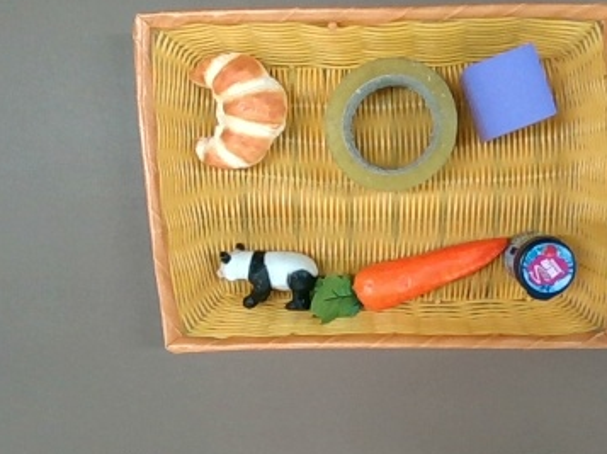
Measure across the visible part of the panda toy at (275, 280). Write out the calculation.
Real size: about 8.9 cm
Edge pixels: (217, 273), (313, 285)
Size in the image = sqrt((313 - 217)^2 + (285 - 273)^2) = 97 px
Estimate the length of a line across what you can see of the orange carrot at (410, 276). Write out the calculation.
Real size: about 14.4 cm
Edge pixels: (356, 294), (508, 244)
Size in the image = sqrt((508 - 356)^2 + (294 - 244)^2) = 160 px
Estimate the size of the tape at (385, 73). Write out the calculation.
Real size: about 10.8 cm
Edge pixels: (391, 58), (391, 189)
Size in the image = 189 - 58 = 131 px
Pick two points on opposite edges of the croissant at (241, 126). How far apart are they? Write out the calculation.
Real size: about 9.8 cm
Edge pixels: (236, 52), (244, 168)
Size in the image = sqrt((244 - 236)^2 + (168 - 52)^2) = 116 px
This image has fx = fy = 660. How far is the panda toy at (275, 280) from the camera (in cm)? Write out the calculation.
Depth = focal length * real size / size in the image = 660 * 8.9 / 97 = 60.6 cm
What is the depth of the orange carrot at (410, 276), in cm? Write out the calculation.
Depth = focal length * real size / size in the image = 660 * 14.4 / 160 = 59.4 cm
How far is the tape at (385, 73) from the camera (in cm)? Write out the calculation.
Depth = focal length * real size / size in the image = 660 * 10.8 / 131 = 54.4 cm
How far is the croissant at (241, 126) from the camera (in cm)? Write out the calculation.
Depth = focal length * real size / size in the image = 660 * 9.8 / 116 = 55.8 cm
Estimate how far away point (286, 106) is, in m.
0.572
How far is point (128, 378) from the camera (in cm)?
63.9
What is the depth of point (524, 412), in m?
0.639
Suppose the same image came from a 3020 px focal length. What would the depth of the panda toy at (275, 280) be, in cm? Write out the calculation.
Depth = focal length * real size / size in the image = 3020 * 8.9 / 97 = 277.1 cm
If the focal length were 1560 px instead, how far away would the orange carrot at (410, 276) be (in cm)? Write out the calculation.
Depth = focal length * real size / size in the image = 1560 * 14.4 / 160 = 140.4 cm
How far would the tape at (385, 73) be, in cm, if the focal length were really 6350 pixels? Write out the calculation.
Depth = focal length * real size / size in the image = 6350 * 10.8 / 131 = 523.5 cm
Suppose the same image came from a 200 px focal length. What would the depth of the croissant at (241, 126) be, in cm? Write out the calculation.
Depth = focal length * real size / size in the image = 200 * 9.8 / 116 = 16.9 cm
